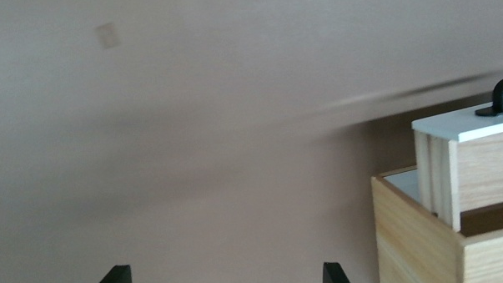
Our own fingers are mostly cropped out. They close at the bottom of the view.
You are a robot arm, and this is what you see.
Tell me the horizontal and vertical moves to align the end effector with the handle.
Answer:
Right: 281 mm, up: 88 mm
Please estimate how far the handle lies ahead of the gripper tips along its pointing axis.
Answer:
~191 mm
